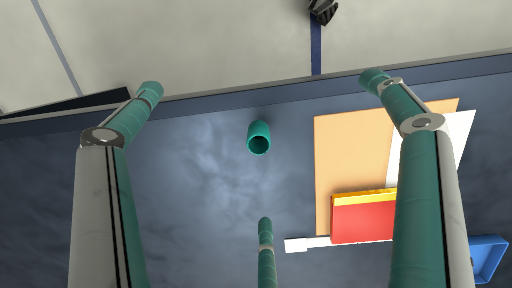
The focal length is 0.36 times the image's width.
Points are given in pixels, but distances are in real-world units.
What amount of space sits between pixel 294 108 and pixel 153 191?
0.279 meters

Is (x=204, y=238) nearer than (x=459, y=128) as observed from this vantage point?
No

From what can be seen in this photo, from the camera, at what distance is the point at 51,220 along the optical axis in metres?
0.380

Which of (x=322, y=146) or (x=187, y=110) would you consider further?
(x=322, y=146)

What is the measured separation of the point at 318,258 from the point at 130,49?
1.200 m

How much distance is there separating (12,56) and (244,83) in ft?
3.925

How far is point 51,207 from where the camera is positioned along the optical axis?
1.205ft

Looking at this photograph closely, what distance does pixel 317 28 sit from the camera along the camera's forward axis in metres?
0.953

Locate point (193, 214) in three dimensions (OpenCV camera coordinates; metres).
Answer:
(-0.117, 0.131, 0.371)

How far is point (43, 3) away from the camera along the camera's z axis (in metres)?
0.926

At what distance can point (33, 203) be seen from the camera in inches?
14.32

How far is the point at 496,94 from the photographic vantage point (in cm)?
27.6

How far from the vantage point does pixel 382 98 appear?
0.113 meters

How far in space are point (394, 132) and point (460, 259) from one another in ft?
0.987

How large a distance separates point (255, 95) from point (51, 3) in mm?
1294

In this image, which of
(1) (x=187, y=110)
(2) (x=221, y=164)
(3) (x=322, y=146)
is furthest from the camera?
(2) (x=221, y=164)

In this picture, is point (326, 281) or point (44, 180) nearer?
point (44, 180)

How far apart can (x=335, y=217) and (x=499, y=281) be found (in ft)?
1.479

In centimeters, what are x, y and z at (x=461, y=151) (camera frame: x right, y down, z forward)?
(31.5, 1.1, 30.5)

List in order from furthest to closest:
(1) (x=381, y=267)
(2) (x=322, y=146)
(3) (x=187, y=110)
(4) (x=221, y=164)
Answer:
(1) (x=381, y=267) > (4) (x=221, y=164) > (2) (x=322, y=146) > (3) (x=187, y=110)

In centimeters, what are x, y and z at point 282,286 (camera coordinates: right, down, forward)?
(6.1, 32.7, 45.7)

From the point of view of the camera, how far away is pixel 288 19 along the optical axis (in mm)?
943

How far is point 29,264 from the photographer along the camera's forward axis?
1.423ft
